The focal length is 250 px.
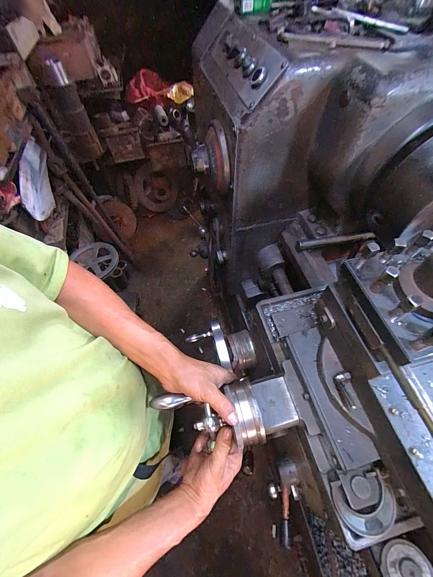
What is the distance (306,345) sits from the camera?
15.91 inches

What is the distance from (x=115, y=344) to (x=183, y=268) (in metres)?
1.340

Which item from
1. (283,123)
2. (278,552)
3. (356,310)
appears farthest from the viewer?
(278,552)

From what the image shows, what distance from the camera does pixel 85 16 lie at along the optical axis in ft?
3.894

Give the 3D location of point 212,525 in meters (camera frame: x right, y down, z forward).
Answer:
(-0.018, 0.963, 0.994)

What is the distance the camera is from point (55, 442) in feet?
0.734

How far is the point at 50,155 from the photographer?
119.4cm

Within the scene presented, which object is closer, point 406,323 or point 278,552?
point 406,323

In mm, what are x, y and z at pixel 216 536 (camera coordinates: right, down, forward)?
(1, 997, 984)

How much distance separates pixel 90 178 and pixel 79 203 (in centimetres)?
22.7

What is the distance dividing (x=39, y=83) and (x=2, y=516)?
1565 millimetres

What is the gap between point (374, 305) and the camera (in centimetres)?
27.2

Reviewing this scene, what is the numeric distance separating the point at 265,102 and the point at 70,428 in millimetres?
532

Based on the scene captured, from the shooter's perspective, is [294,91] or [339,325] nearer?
[339,325]

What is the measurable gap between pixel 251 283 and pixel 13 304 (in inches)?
27.49

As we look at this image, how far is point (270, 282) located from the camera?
30.51 inches

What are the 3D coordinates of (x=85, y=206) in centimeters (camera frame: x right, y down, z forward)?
(-75.5, -47.4, 140.9)

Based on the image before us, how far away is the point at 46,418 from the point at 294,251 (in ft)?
1.822

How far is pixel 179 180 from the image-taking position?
162.7 cm

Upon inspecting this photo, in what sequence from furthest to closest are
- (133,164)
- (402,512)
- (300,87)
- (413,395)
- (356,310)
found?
(133,164) > (300,87) > (402,512) > (356,310) > (413,395)

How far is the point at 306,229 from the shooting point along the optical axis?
683 millimetres

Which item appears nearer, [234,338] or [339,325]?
[339,325]

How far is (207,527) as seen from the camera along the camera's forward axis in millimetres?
990
